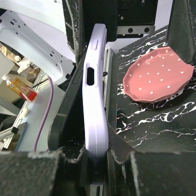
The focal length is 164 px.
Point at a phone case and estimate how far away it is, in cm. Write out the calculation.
Pixel: (94, 104)
Edge pixels: (82, 90), (102, 90)
Size in pixels = 102 - 82 = 20 px
True size ≈ 1.2 cm
Depth = focal length · true size / size in pixels = 164 · 1.2 / 20 = 9.8 cm
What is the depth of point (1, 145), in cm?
74.6
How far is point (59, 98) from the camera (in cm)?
71.5
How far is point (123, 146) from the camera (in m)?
0.086
